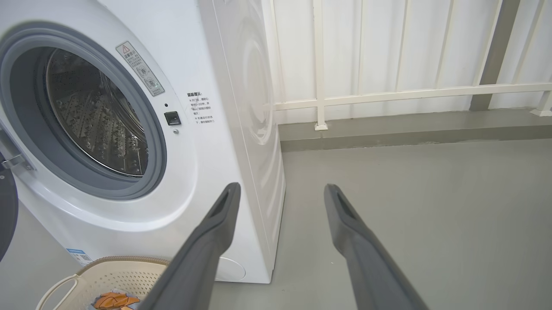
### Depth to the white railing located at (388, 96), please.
1.014 m

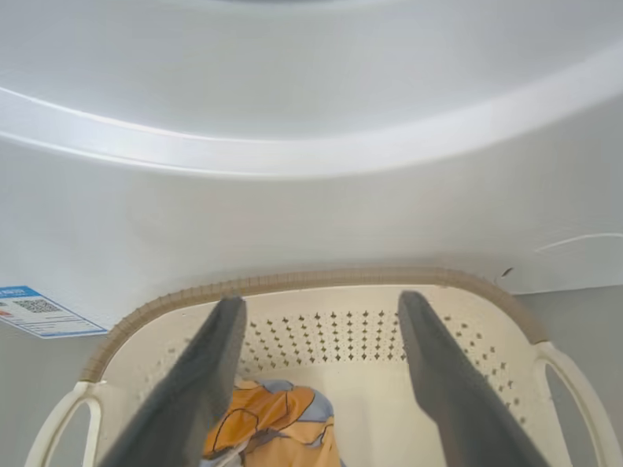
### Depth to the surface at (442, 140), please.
0.188 m

